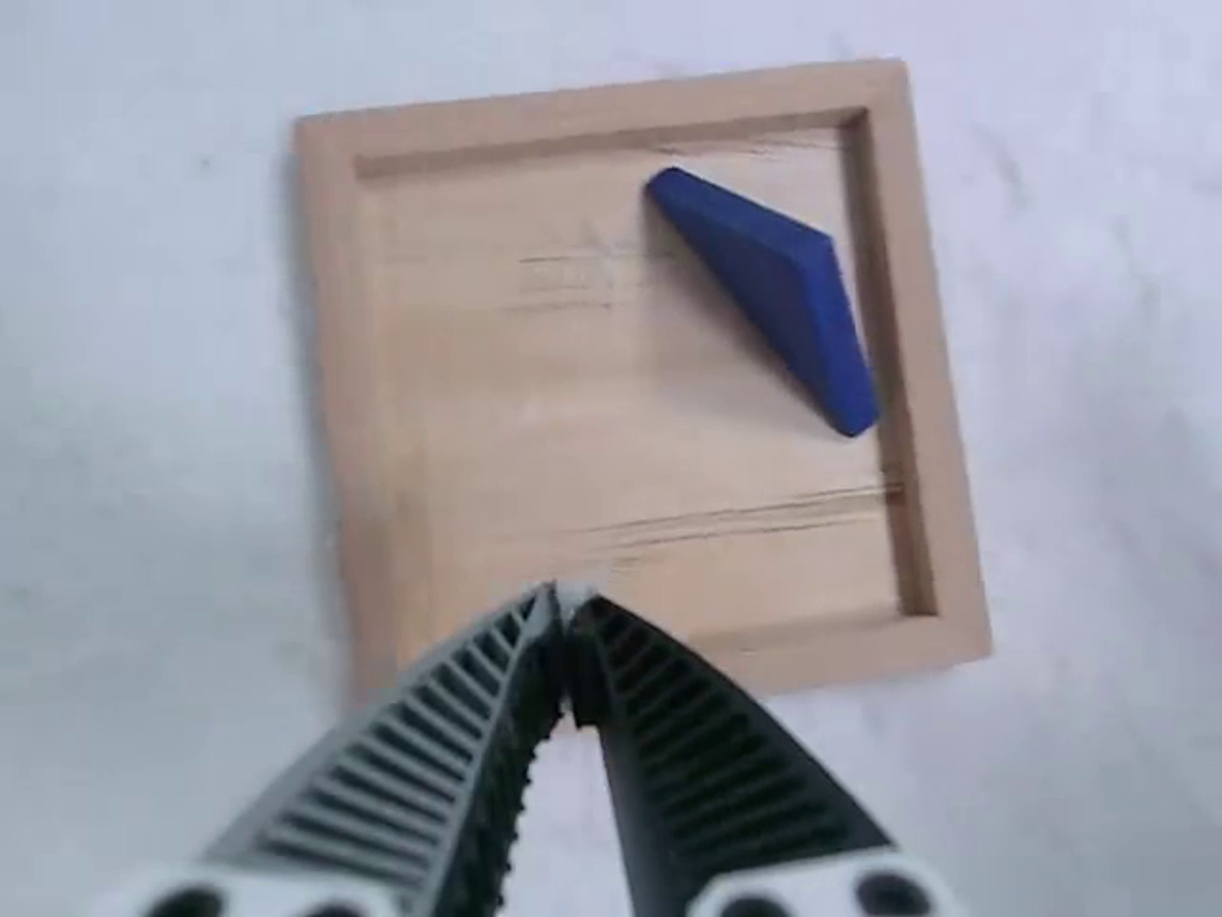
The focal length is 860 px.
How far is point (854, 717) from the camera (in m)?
0.168
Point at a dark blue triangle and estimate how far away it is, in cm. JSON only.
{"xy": [774, 262], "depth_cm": 15.8}
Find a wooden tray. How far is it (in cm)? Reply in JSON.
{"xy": [554, 402], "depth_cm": 16.8}
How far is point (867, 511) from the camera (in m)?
0.171
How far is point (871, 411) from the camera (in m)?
0.172
